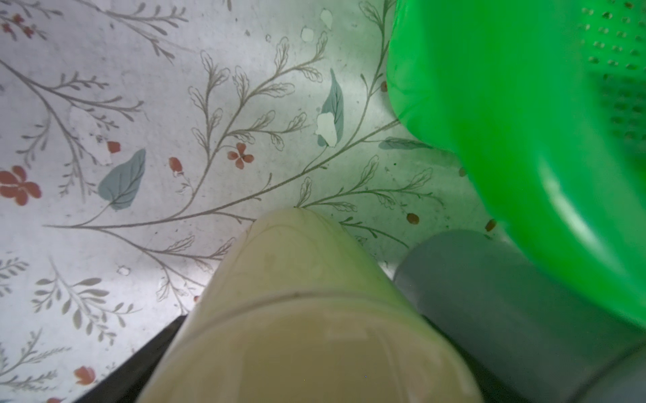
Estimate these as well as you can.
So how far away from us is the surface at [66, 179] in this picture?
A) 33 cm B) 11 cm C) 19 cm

B

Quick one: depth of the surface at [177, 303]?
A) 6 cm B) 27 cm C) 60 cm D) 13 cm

D

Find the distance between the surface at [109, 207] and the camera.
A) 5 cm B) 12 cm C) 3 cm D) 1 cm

B

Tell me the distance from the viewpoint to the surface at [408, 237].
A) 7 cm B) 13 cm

B

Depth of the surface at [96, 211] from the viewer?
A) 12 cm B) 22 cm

A

